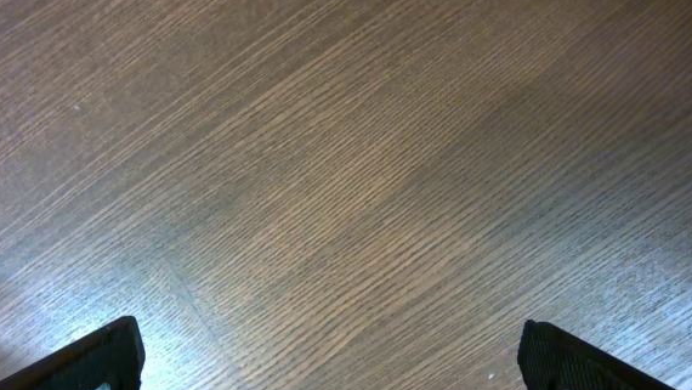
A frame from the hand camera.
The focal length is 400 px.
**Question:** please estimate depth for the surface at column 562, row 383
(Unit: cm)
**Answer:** 8.0 cm.

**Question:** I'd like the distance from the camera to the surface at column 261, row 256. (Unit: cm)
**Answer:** 22.0 cm.

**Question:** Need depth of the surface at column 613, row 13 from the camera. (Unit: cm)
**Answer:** 21.9 cm.

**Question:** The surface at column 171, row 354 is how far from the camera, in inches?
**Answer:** 8.6 in.

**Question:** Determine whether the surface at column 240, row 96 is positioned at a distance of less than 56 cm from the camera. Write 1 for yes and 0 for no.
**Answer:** 1

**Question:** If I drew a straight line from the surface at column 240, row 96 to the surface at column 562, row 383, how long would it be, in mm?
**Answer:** 203 mm.

